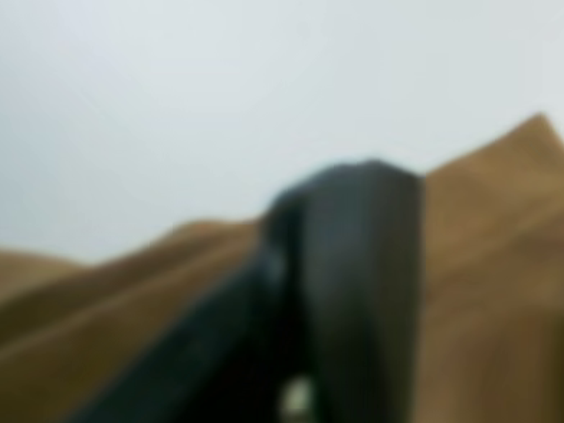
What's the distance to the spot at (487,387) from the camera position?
Maybe 11.9 cm.
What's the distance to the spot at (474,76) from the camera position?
Maybe 14.9 cm.
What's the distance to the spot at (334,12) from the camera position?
Maybe 16.1 cm.
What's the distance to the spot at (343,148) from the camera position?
Maybe 15.5 cm.
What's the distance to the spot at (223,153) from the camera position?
Maybe 16.4 cm.
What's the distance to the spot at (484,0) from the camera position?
Maybe 15.0 cm.
